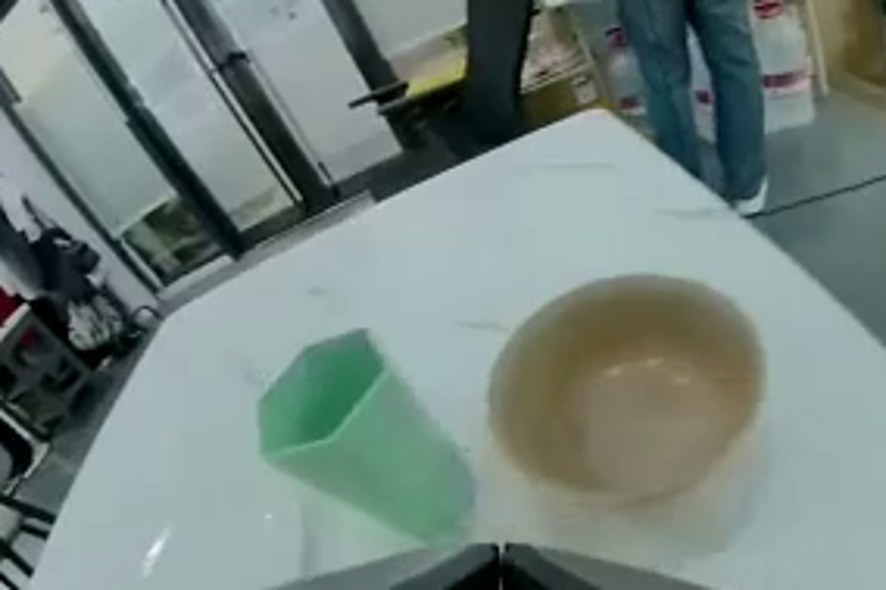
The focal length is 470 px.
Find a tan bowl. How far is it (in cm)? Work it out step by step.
Position in the image: (628, 385)
Edge pixels: (627, 279), (627, 501)
Apparent span = 501 - 279 = 222 px
Physical span ~ 10.3 cm
Depth = focal length * physical span / apparent span = 470 * 10.3 / 222 = 21.8 cm
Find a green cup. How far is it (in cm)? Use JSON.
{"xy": [360, 447], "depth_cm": 16.5}
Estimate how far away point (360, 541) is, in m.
0.234
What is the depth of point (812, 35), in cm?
165.2
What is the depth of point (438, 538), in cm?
21.8
